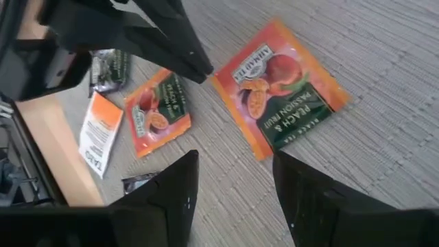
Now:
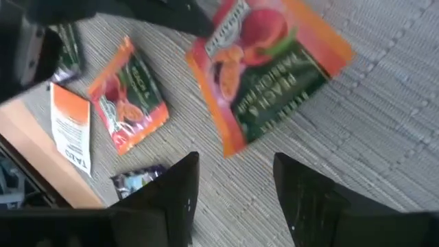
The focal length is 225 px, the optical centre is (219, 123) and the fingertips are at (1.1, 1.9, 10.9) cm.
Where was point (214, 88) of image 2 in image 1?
[242, 108]
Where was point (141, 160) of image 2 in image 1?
[155, 164]
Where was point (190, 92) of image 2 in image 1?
[211, 109]
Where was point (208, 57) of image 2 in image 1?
[236, 84]
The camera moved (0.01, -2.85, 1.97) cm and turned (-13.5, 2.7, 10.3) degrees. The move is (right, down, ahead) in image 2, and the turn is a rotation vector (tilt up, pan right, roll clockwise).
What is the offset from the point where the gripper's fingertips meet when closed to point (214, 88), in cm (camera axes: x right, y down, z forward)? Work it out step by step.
Same point in image 1: (242, 108)
Lens distortion: small
With the camera's turn undone = (242, 108) rotated by (13.5, -2.7, -10.3) degrees = (224, 50)
Parallax in y = 50 - 88 = -38 px
Pixels from centre = 50 - 123 = -73 px
Depth = (focal length * move down - pixels from centre * move ahead) / parallax = (225 * (-2.85) - (-73) * 1.97) / (-38) = (-641.25 - (-143.81)) / (-38) = -497.44 / (-38) = 13.1 cm
Right of the camera = (x - centre x) * depth / focal length = (214 - 219) * 13.1 / 225 = -0.3 cm
Down from the camera = (y - centre y) * depth / focal length = (88 - 123) * 13.1 / 225 = -2.0 cm
From the fingertips = (right, down, depth) - fingertips = (-0.3, -2.0, 13.1) - (1.1, 1.9, 10.9) = (-1.4, -3.9, 2.2) cm
Is that point where the fingertips would close? no
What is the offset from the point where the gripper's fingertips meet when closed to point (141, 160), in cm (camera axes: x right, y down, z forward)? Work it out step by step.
Same point in image 1: (155, 164)
Lens distortion: small
With the camera's turn undone = (155, 164) rotated by (13.5, -2.7, -10.3) degrees = (148, 123)
Parallax in y = 123 - 160 = -37 px
Pixels from centre = 123 - 123 = 0 px
Depth = (focal length * move down - pixels from centre * move ahead) / parallax = (225 * (-2.85) - 0 * 1.97) / (-37) = (-641.25 - 0) / (-37) = -641.25 / (-37) = 17.3 cm
Right of the camera = (x - centre x) * depth / focal length = (141 - 219) * 17.3 / 225 = -6.0 cm
Down from the camera = (y - centre y) * depth / focal length = (160 - 123) * 17.3 / 225 = 2.8 cm
From the fingertips = (right, down, depth) - fingertips = (-6.0, 2.8, 17.3) - (1.1, 1.9, 10.9) = (-7.1, 0.9, 6.4) cm
Is that point where the fingertips would close? no
